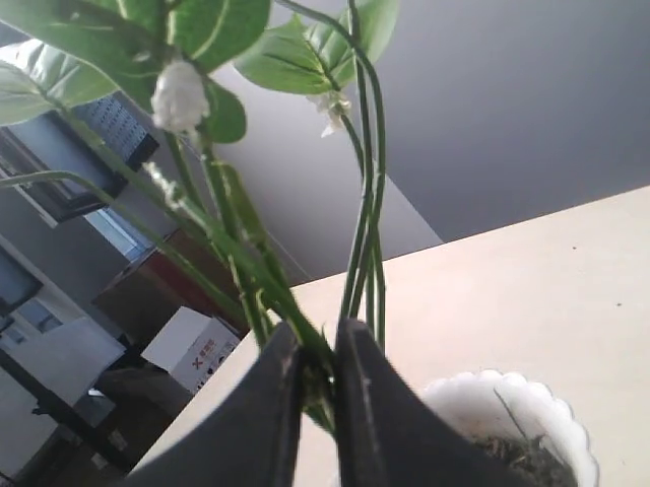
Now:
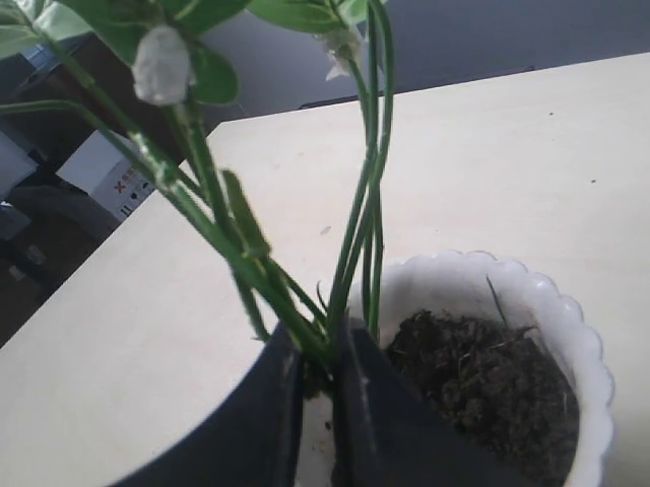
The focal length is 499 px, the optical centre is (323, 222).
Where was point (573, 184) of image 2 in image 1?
[603, 309]
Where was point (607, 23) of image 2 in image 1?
[636, 163]
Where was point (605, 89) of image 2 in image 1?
[620, 221]
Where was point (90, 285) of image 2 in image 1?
hidden
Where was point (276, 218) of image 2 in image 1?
hidden
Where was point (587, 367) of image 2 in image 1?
[583, 461]
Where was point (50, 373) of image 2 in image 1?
out of view
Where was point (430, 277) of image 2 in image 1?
[452, 400]
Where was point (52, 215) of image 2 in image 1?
[135, 398]
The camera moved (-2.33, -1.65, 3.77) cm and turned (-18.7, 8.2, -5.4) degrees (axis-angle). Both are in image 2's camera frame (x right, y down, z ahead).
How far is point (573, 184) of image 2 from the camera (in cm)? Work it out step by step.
Match in image 1: (603, 309)
Lens distortion: small
Without the rotation = (603, 309) rotated by (18.7, -8.2, 5.4) degrees = (512, 165)
Shift in x = 512 - 573 = -61 px
Pixels from centre = 512 - 323 = 189 px
Depth = (focal length · move right - pixels from centre · move ahead) / shift = (499 · (-2.33) - 189 · 3.77) / (-61) = (-1162.67 - 712.53) / (-61) = -1875.2 / (-61) = 30.7 cm
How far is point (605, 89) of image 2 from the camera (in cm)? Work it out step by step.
Match in image 1: (620, 221)
Lens distortion: small
Without the rotation = (620, 221) rotated by (18.7, -8.2, 5.4) degrees = (547, 83)
Shift in x = 547 - 605 = -58 px
Pixels from centre = 547 - 323 = 224 px
Depth = (focal length · move right - pixels from centre · move ahead) / shift = (499 · (-2.33) - 224 · 3.77) / (-58) = (-1162.67 - 844.48) / (-58) = -2007.15 / (-58) = 34.6 cm
